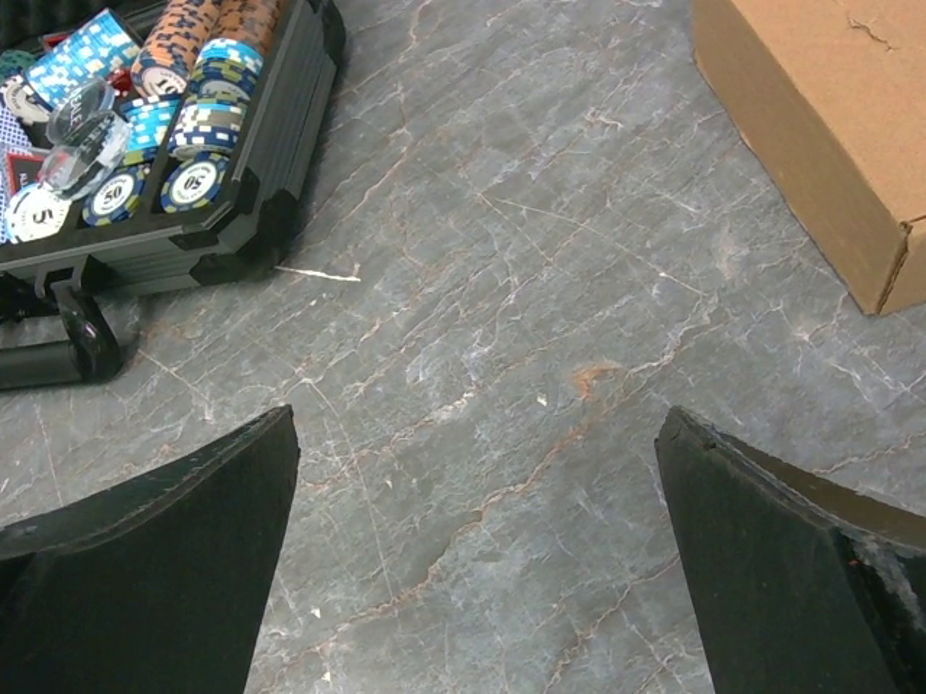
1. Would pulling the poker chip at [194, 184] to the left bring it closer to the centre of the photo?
no
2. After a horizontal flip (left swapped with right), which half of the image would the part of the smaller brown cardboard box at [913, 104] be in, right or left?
left
